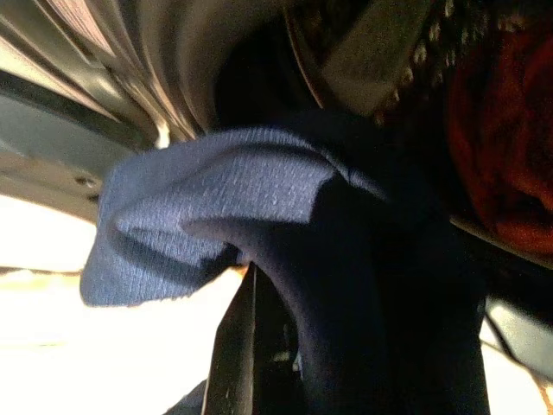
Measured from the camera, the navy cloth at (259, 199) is 79 millimetres away.
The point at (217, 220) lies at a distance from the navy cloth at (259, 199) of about 12 millimetres.
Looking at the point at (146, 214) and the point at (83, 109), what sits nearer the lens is the point at (146, 214).
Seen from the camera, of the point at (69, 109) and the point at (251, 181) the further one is the point at (69, 109).
